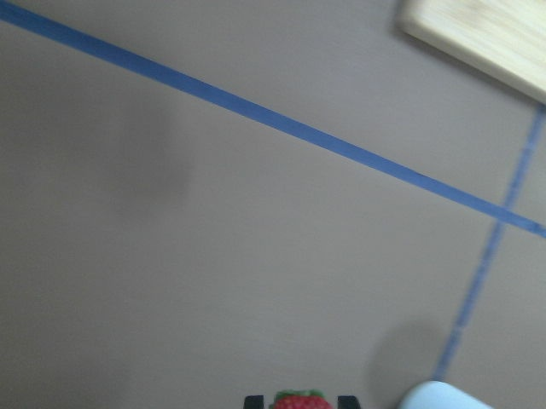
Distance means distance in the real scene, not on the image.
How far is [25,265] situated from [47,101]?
0.09m

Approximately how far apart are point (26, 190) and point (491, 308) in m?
0.36

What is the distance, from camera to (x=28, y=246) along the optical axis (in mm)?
221

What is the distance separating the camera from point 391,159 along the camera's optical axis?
288mm

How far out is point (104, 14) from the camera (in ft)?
0.71

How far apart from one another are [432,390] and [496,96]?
23.9 centimetres

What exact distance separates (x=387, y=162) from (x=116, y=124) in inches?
7.22

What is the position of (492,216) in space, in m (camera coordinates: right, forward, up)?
(0.181, 0.327, -0.008)

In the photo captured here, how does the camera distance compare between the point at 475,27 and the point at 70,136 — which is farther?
the point at 475,27

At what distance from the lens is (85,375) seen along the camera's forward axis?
24.1cm

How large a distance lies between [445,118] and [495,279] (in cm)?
14.7

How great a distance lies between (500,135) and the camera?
31.8cm

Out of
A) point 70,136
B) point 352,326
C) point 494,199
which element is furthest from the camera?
point 494,199

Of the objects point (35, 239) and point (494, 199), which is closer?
point (35, 239)

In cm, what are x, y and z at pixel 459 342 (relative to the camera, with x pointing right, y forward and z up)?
(15.8, 33.6, -11.5)

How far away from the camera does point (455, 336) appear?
13.12 inches

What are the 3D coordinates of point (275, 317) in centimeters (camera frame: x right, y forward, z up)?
(0.1, 27.7, -7.7)

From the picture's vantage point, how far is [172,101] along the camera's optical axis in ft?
0.77

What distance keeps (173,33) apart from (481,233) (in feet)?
0.91

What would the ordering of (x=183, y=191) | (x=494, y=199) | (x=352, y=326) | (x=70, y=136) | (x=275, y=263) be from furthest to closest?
(x=494, y=199)
(x=352, y=326)
(x=275, y=263)
(x=183, y=191)
(x=70, y=136)

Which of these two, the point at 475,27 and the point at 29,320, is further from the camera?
the point at 475,27

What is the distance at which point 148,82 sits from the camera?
22.9 cm

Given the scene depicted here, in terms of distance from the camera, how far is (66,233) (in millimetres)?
227
